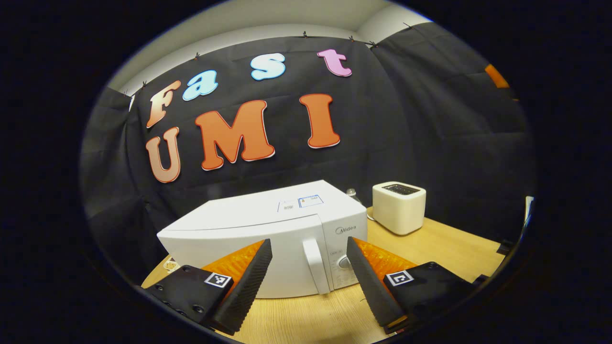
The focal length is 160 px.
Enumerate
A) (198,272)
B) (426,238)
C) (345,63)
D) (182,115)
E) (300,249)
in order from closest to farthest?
1. (198,272)
2. (300,249)
3. (426,238)
4. (182,115)
5. (345,63)

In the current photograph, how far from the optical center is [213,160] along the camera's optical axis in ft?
1.964

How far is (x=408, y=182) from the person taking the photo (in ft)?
2.001

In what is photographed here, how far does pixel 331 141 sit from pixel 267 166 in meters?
0.307

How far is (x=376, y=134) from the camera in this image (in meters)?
0.646

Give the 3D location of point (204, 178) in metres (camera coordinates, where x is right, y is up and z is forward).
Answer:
(-0.474, -0.021, 0.605)

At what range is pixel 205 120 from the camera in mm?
556

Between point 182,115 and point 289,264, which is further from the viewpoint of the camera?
point 182,115

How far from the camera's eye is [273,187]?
66.4cm

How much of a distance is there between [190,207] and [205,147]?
37.5cm

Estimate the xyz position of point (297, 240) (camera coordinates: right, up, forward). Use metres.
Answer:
(-0.011, -0.103, 0.193)

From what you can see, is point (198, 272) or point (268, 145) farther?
point (268, 145)

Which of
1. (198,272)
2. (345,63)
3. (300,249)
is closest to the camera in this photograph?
(198,272)

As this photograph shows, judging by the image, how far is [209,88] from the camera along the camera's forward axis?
54.5cm

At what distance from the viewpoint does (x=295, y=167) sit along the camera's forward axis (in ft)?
2.173

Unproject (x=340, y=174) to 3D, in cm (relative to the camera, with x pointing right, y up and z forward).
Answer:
(15.9, 0.2, 68.6)

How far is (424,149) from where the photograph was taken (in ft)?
1.864

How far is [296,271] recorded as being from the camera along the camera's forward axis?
0.201 metres

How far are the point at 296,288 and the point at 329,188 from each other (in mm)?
255

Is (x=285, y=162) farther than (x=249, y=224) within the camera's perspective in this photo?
Yes

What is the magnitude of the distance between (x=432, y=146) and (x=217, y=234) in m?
0.882

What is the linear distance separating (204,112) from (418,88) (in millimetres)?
1121

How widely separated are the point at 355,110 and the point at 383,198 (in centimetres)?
50.1
